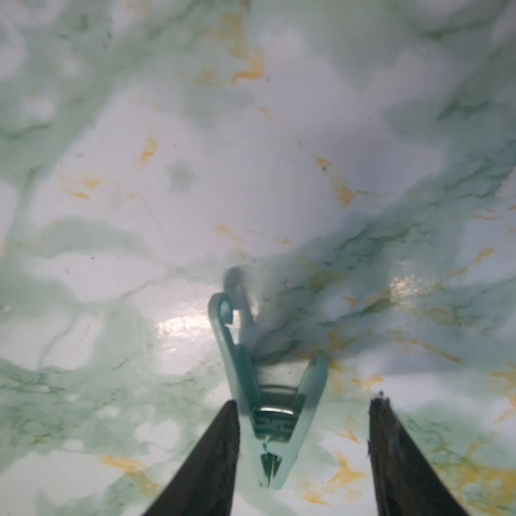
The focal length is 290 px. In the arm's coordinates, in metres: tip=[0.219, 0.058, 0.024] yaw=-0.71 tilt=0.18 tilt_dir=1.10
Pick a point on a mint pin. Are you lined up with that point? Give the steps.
Mint pin: pixel (269, 429)
Going straight down, the gripper lands at: (299, 381)
Gap right in the image ~ -0.011 m
Gap up in the image ~ -0.018 m
Image right, in the arm's axes = (cos(yaw), sin(yaw)) = (cos(-0.71), sin(-0.71)) = (0.758, -0.652)
Image up, in the arm's axes = (-sin(yaw), cos(yaw)) = (0.652, 0.758)
Move = gap right * image right + gap up * image up = -0.011 * (0.758, -0.652) + (-0.018) * (0.652, 0.758) = (-0.020, -0.006) m
Target = tip + move = (0.219, 0.058) + (-0.020, -0.006) = (0.199, 0.052) m
Length of the move = sqrt((-0.020)**2 + (-0.006)**2) = 0.021 m
Lined up (within 0.02 m)? 0.021 >= 0.02, so no
